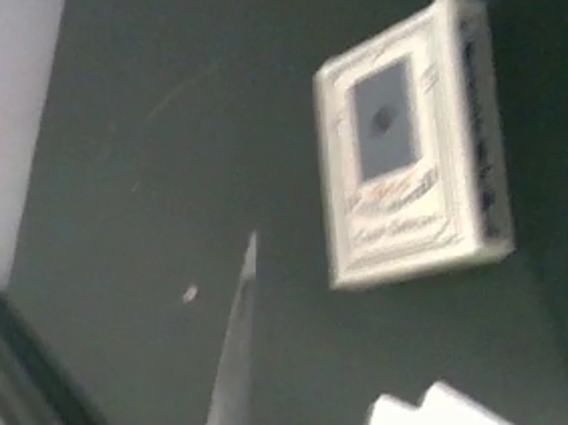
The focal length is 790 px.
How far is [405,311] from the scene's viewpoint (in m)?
0.307

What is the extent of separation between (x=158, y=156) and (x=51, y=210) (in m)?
0.150

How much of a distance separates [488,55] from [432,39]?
20 millimetres

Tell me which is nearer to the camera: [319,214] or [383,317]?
[383,317]

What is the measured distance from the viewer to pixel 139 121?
1.570 ft

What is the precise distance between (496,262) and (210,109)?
193 mm

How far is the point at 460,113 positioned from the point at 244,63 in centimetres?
15.4

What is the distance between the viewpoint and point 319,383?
339mm

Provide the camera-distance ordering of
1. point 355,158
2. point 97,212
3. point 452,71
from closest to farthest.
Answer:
point 452,71 < point 355,158 < point 97,212

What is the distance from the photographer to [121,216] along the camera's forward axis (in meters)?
0.487

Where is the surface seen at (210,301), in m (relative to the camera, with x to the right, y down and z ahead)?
(-0.038, 0.046, 0.405)

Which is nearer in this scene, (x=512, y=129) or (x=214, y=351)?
(x=512, y=129)

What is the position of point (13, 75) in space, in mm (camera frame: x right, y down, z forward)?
(-226, -115, 645)

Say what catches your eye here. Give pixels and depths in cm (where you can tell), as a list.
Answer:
- white card box (417,168): 28.6 cm
- single card (226,381)

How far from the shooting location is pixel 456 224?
0.273 metres

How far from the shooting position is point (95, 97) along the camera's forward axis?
0.529 metres

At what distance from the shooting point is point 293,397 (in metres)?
0.350

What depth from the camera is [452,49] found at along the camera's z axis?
0.282 meters
